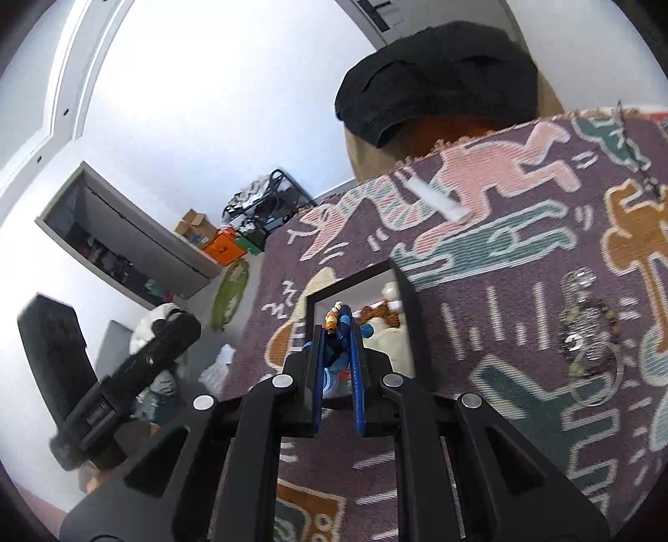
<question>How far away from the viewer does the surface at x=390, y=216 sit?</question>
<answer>Roughly 14.1 in from the viewpoint.</answer>
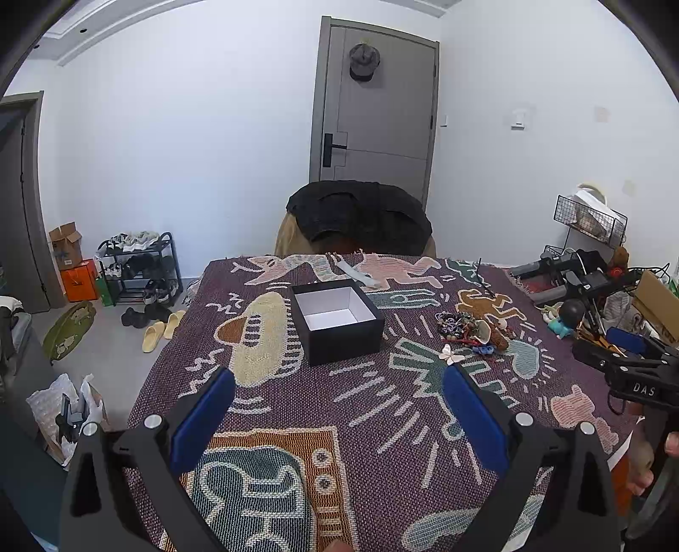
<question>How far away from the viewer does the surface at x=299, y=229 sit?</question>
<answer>Roughly 29.0 in from the viewpoint.</answer>
